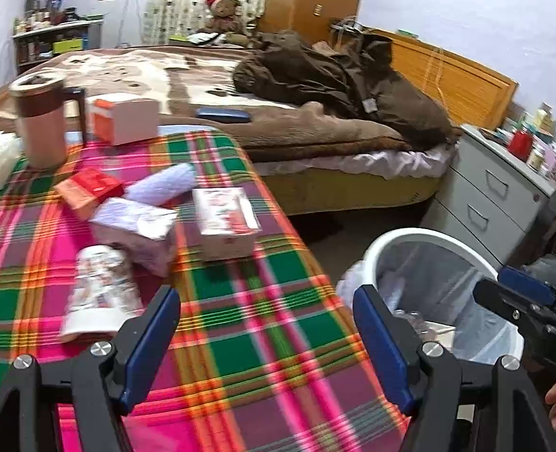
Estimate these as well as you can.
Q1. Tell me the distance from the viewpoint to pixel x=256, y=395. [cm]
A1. 18.4 centimeters.

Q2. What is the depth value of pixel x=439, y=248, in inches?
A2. 14.8 inches.

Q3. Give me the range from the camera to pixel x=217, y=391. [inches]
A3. 7.1 inches.

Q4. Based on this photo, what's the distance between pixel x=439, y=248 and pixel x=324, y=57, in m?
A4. 0.816 meters.

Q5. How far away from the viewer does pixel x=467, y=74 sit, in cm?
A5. 103.4 centimeters.

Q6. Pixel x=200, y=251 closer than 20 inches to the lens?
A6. Yes.

